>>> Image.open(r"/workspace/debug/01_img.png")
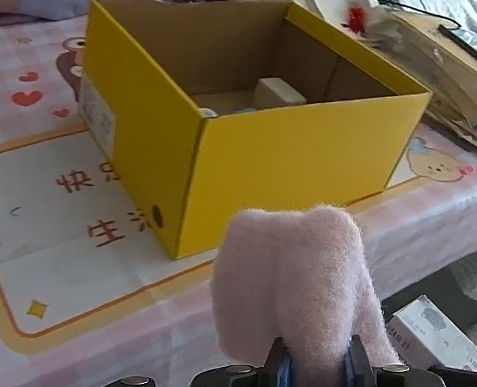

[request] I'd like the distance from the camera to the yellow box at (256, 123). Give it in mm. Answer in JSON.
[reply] {"answer_mm": 288}
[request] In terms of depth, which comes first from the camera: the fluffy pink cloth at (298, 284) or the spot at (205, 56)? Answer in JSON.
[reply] {"answer": "fluffy pink cloth at (298, 284)"}
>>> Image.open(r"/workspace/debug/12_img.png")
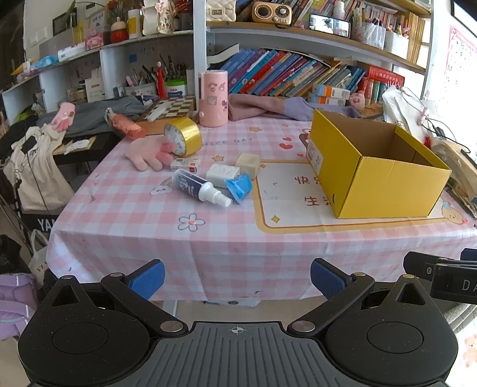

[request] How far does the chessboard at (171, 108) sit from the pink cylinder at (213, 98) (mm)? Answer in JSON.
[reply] {"answer_mm": 155}
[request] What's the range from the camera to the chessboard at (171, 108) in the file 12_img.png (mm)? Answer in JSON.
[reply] {"answer_mm": 645}
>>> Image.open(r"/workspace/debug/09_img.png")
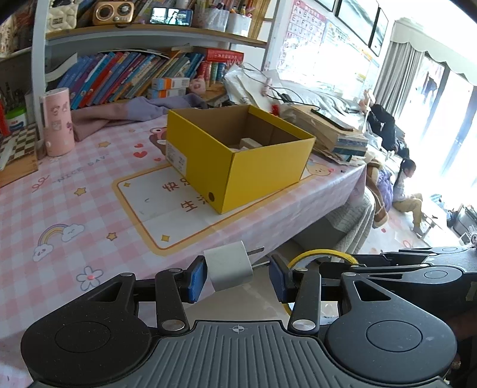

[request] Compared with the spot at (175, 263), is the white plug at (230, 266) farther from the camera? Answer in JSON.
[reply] {"answer": false}
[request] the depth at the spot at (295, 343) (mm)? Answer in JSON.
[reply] {"answer_mm": 51}
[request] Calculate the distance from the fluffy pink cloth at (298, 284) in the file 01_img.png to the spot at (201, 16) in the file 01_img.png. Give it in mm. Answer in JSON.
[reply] {"answer_mm": 392}
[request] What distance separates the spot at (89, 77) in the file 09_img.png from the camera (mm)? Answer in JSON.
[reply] {"answer_mm": 524}
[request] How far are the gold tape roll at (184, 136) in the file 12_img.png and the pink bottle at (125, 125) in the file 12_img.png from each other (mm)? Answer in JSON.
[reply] {"answer_mm": 230}
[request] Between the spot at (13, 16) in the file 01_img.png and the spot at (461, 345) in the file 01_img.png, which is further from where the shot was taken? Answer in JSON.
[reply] {"answer": "spot at (13, 16) in the file 01_img.png"}
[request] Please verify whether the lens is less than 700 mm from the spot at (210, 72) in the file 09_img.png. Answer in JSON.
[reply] {"answer": false}
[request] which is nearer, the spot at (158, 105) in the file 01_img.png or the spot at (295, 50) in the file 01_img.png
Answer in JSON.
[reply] {"answer": "spot at (158, 105) in the file 01_img.png"}
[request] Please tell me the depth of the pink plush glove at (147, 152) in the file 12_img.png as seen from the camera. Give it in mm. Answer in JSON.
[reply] {"answer_mm": 459}
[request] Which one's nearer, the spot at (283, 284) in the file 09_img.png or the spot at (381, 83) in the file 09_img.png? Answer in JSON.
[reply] {"answer": "spot at (283, 284) in the file 09_img.png"}
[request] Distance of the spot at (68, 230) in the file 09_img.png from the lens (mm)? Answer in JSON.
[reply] {"answer_mm": 274}
